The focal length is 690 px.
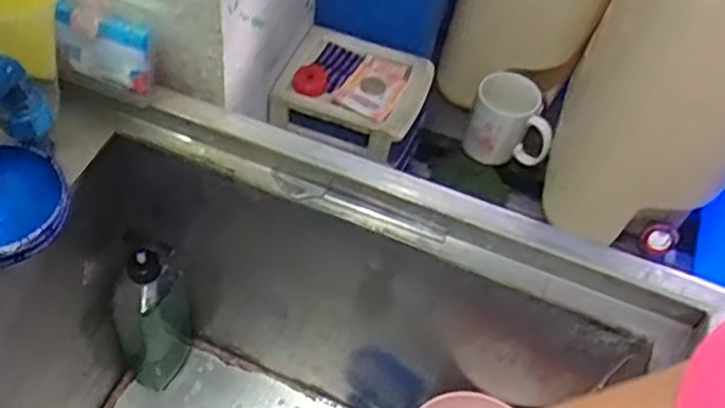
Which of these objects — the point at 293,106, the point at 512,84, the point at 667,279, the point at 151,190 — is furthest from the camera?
the point at 512,84

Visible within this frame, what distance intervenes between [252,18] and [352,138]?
0.683 feet

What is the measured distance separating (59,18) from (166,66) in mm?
106

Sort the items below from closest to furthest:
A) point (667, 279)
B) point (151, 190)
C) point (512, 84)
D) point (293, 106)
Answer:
1. point (667, 279)
2. point (151, 190)
3. point (293, 106)
4. point (512, 84)

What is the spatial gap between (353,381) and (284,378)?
0.10m

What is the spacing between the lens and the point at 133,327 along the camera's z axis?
2.514ft

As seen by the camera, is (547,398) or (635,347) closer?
(635,347)

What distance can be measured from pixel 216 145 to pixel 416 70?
0.31 meters

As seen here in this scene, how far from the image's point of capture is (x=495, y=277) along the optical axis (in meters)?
0.61

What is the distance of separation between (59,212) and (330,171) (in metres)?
0.24

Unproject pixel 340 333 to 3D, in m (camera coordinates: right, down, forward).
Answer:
(-0.036, 0.192, 0.999)

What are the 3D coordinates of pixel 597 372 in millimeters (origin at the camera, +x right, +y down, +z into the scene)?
(215, 159, 659)

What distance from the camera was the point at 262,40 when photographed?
72.0 cm

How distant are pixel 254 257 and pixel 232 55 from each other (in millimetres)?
397

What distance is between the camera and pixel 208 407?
2.943ft

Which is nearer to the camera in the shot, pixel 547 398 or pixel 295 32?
pixel 547 398

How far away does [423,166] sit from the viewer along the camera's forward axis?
991 millimetres

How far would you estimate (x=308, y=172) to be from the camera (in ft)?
2.06

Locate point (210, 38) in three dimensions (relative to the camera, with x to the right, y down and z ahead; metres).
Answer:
(-0.139, -0.147, 0.618)

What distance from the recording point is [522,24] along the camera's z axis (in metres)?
1.28

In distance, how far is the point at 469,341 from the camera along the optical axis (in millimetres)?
714

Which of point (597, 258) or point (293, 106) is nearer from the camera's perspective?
point (597, 258)

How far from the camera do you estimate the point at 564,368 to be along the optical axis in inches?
26.69
